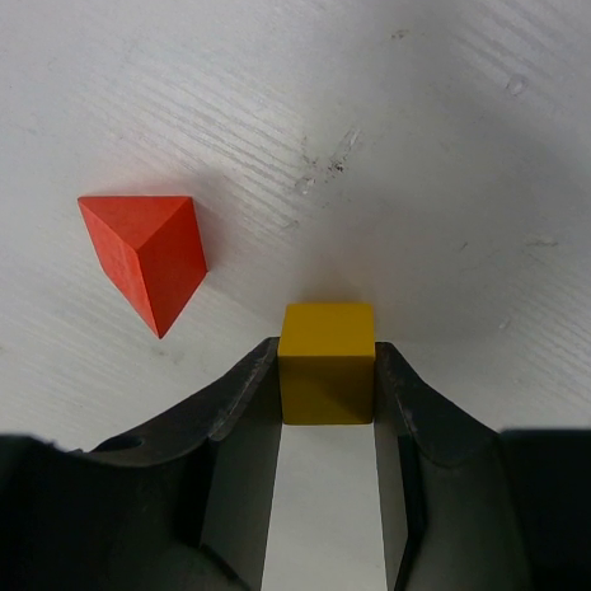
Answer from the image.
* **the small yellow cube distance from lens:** 0.127 metres
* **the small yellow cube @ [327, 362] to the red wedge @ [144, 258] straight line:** 0.051 metres
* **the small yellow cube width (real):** 0.024 metres
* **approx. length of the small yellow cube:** 0.035 metres
